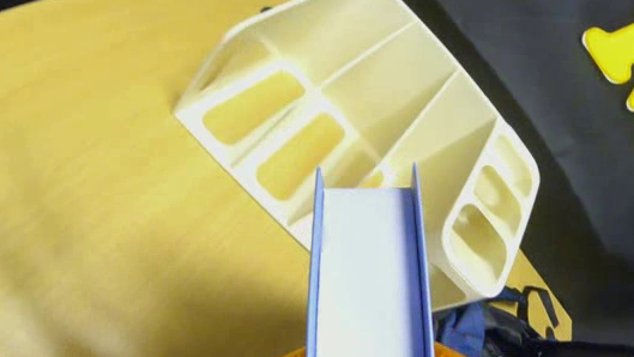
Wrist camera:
Q1. I'm wondering how far the thick book at pixel (369,330) is from the cream bookshelf at pixel (361,119). (Unit: millimetres) A rough figure will do. Reply in plain English.
A1. About 406 mm.

Q2. How far from the spot at pixel (542,261) is the spot at pixel (350,234)? (Unit: millimetres) A rough figure will do. Reply in plain English.
A2. 742 mm or so.

Q3. Range to the spot at pixel (542,261)? (Unit: millimetres) A rough figure will do. Reply in plain English.
A3. Close to 689 mm.

Q4. Which is further into the scene, the cream bookshelf at pixel (361,119) or the thick book at pixel (369,330)? Reply in plain English.
A4. the cream bookshelf

Q5. Is the spot at pixel (561,125) or the spot at pixel (185,268) the nearer one? Reply in plain English.
A5. The spot at pixel (185,268) sits closer.

Q6. Figure out whether the spot at pixel (426,5) or the spot at pixel (350,234) is nearer the camera. Reply in plain English.
A6. Going with the spot at pixel (350,234).

Q7. Can you tell how far the spot at pixel (104,32) is from the camera? (Unit: millimetres) A rough figure will do. Reply in plain English.
A7. About 351 mm from the camera.

